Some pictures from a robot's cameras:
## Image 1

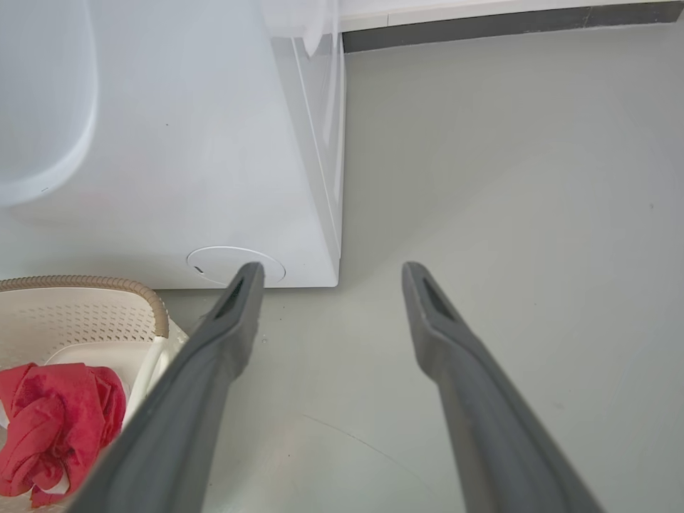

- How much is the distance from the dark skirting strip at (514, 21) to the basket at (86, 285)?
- 88.5 cm.
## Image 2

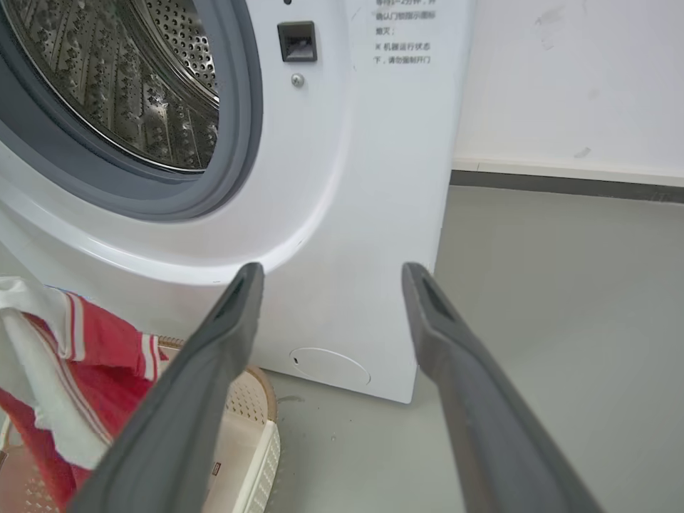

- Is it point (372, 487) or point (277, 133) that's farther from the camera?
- Point (372, 487).
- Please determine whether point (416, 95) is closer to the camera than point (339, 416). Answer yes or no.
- Yes.
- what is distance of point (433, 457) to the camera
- 47.9 cm.
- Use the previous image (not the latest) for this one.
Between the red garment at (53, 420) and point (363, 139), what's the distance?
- 60.1 cm.
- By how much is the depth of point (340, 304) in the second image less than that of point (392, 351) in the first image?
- 7.4 cm.
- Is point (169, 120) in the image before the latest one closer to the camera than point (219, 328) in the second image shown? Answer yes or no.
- No.
